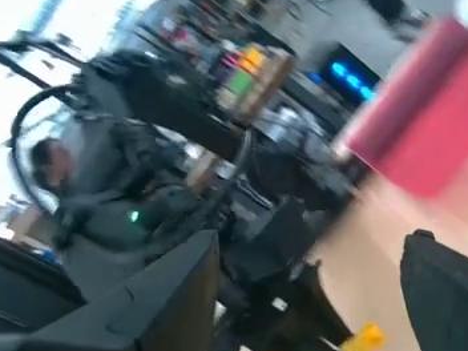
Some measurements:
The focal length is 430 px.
**Question:** How does the arm need to move the fingertips, in the gripper frame, to reach the yellow marker seen at (368, 339)?
a) right: 2.5 inches, then up: 6.5 inches, then forward: 6.4 inches b) left: 2.5 inches, then up: 6.5 inches, then forward: 6.4 inches c) right: 2.5 inches, then down: 6.5 inches, then forward: 6.4 inches d) left: 2.5 inches, then down: 6.5 inches, then forward: 6.4 inches
**Answer:** c

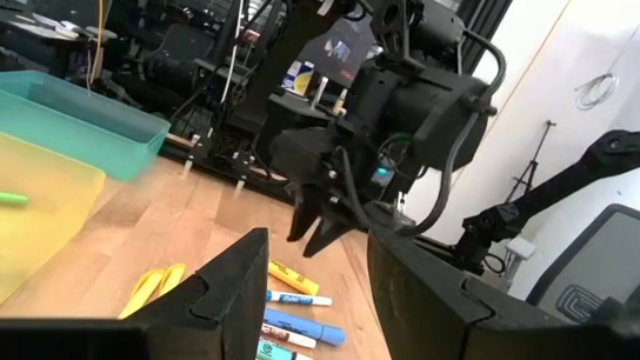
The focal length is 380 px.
**Question:** How does the arm need to move the fingertips, in the gripper frame, to reach the blue marker seen at (324, 333)?
a) right: 1.2 inches, then down: 9.3 inches, then forward: 8.9 inches b) left: 1.2 inches, then down: 9.3 inches, then forward: 8.9 inches c) right: 1.2 inches, then up: 9.3 inches, then forward: 8.9 inches d) left: 1.2 inches, then up: 9.3 inches, then forward: 8.9 inches
**Answer:** a

